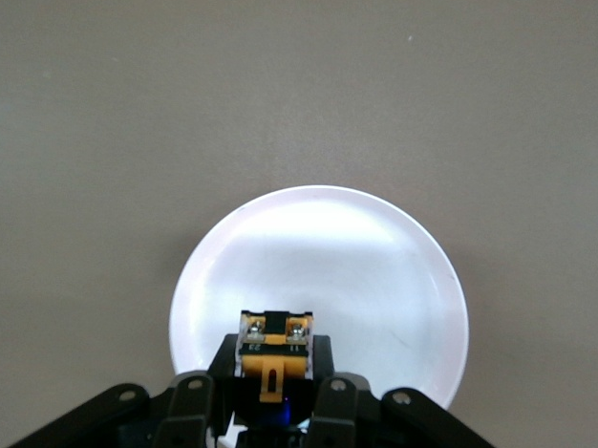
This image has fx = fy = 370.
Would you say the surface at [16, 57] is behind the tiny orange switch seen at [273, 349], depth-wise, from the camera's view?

yes

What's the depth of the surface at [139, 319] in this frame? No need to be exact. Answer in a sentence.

I'd say 256 mm.

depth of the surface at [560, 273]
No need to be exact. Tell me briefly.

Roughly 239 mm.

